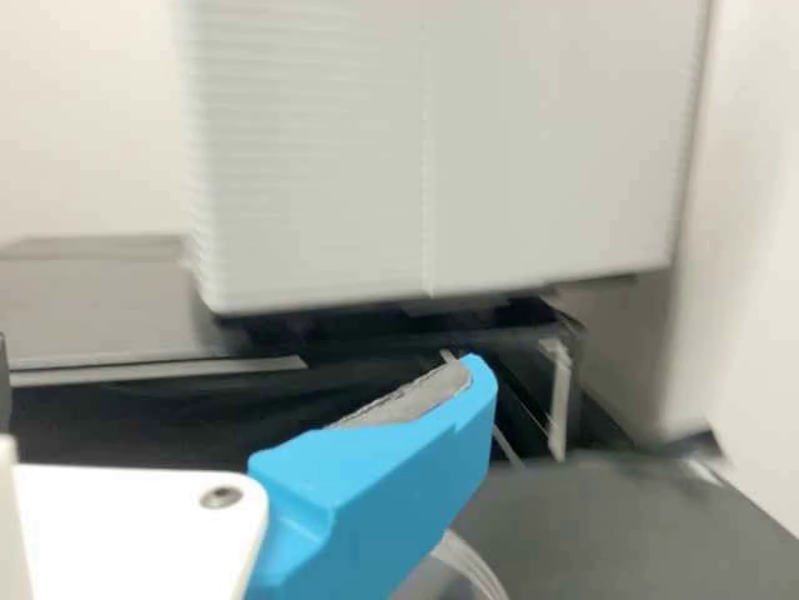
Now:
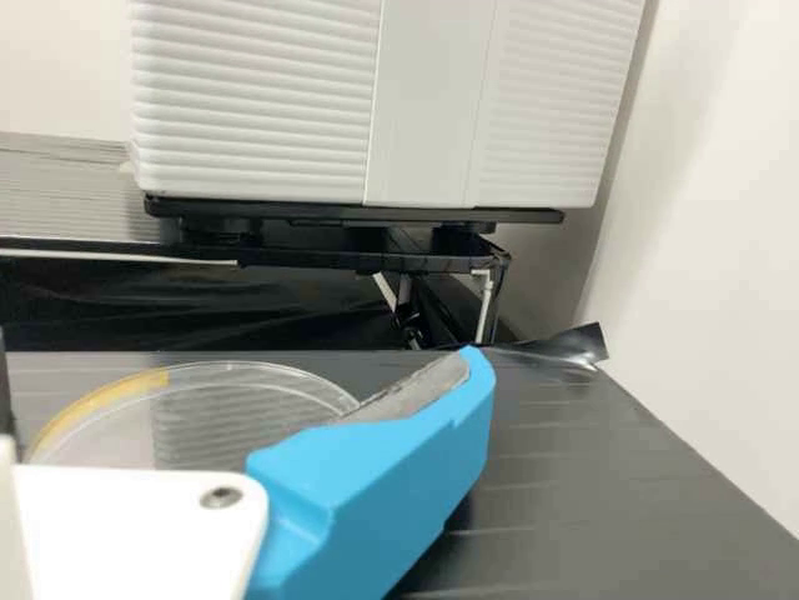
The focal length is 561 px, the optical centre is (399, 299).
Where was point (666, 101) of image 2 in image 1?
[730, 152]
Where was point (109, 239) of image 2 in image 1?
[177, 347]
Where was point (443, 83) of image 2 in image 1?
[494, 166]
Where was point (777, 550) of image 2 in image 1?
out of view
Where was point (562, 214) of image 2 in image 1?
[630, 273]
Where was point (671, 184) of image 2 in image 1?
[748, 237]
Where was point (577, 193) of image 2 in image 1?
[644, 252]
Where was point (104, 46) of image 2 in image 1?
[155, 141]
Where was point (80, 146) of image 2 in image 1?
[140, 240]
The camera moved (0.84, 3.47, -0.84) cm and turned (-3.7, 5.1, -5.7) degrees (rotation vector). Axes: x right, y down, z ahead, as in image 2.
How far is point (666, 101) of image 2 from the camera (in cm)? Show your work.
In image 1: (730, 152)
Lens distortion: small
Without the rotation = (730, 152) rotated by (3.7, -5.1, 5.7) degrees = (685, 151)
Parallax in y = 151 − 101 = 50 px
Pixels from centre = 151 − 299 = -148 px
Depth = (focal length × move down − pixels from centre × move ahead) ÷ parallax = (561 × 3.47 − (-148) × (-0.84)) ÷ 50 = (1946.67 − 124.32) ÷ 50 = 1822.35 ÷ 50 = 36.4 cm
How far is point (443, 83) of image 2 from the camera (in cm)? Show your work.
In image 1: (494, 166)
Lens distortion: small
Without the rotation = (494, 166) rotated by (3.7, -5.1, 5.7) degrees = (459, 137)
Parallax in y = 137 − 83 = 54 px
Pixels from centre = 137 − 299 = -162 px
Depth = (focal length × move down − pixels from centre × move ahead) ÷ parallax = (561 × 3.47 − (-162) × (-0.84)) ÷ 54 = (1946.67 − 136.08) ÷ 54 = 1810.59 ÷ 54 = 33.5 cm
